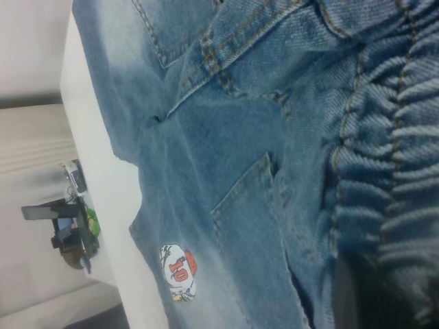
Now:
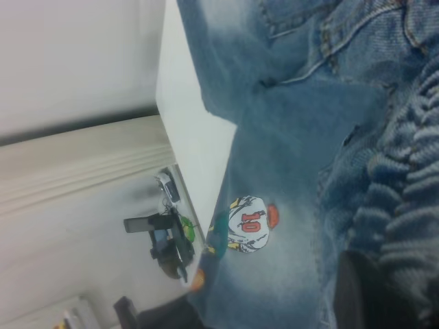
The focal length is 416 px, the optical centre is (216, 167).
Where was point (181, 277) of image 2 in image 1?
[84, 267]
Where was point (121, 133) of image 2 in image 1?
[18, 122]
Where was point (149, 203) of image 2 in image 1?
[54, 188]
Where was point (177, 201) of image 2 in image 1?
[83, 191]
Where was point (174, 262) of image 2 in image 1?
[77, 252]
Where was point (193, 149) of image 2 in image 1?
[97, 152]
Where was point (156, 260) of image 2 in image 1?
[57, 249]
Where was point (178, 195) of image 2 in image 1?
[85, 185]
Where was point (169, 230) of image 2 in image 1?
[74, 219]
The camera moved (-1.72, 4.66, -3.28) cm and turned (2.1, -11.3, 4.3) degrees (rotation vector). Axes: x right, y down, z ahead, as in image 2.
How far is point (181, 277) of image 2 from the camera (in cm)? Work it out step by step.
In image 1: (84, 267)
Lens distortion: small
Without the rotation = (84, 267) rotated by (-2.1, 11.3, -4.3) degrees = (177, 285)
Disparity in y = 285 - 277 = 8 px, too small to triangulate
Estimated depth ~ 269.4 cm
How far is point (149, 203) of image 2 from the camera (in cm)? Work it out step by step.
In image 1: (54, 188)
Lens distortion: small
Without the rotation = (54, 188) rotated by (-2.1, 11.3, -4.3) degrees = (145, 210)
Disparity in y = 210 - 203 = 7 px, too small to triangulate
Estimated depth ~ 269.8 cm
